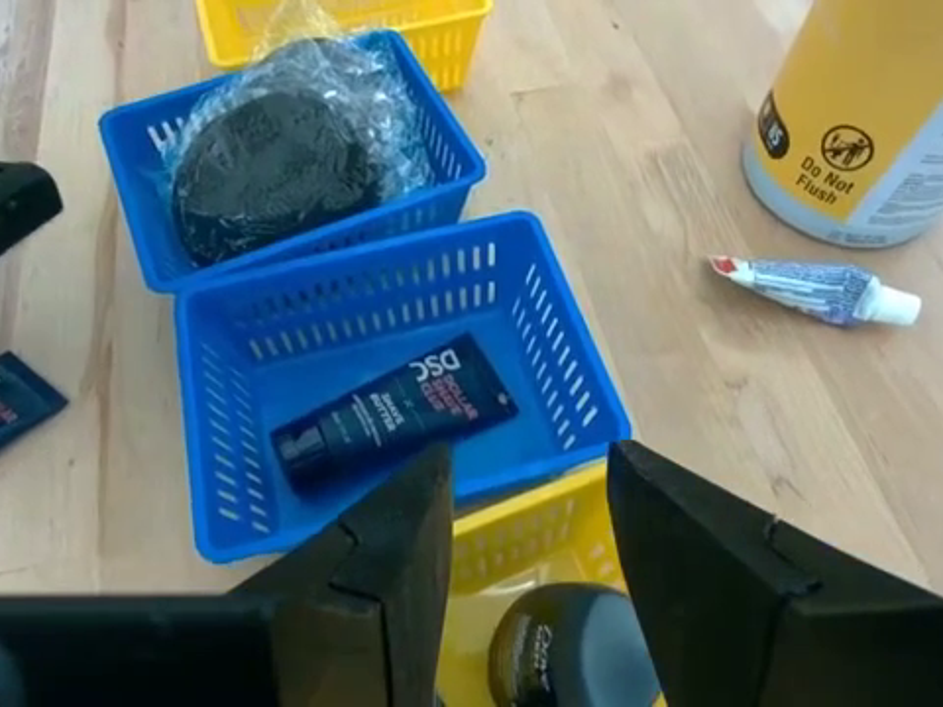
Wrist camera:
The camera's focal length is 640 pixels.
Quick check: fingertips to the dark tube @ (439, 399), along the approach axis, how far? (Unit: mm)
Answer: 156 mm.
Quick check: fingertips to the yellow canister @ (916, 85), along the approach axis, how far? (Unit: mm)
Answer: 183 mm.
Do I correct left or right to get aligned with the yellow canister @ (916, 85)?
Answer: Right.
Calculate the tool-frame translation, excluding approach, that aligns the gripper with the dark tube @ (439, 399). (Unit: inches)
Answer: Left 0.9 in / down 2.3 in.
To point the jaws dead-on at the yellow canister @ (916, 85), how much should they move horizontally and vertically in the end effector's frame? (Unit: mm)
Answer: Right 172 mm / up 70 mm.
